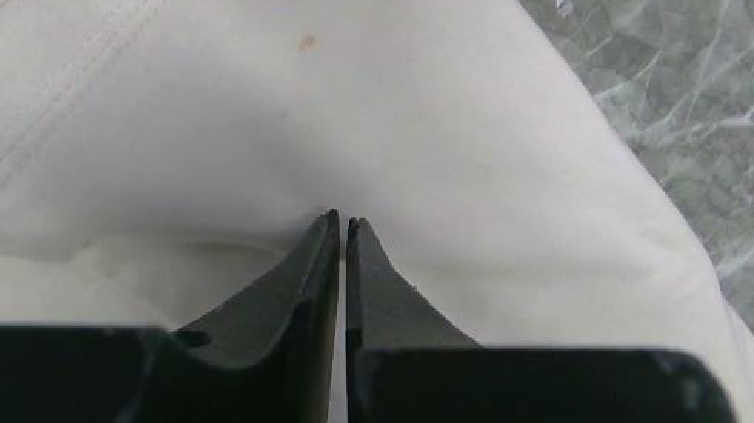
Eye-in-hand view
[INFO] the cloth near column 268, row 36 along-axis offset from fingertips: 3.2 cm
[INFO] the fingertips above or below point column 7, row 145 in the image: below
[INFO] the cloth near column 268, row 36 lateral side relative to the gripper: left
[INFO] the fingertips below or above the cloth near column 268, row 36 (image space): below
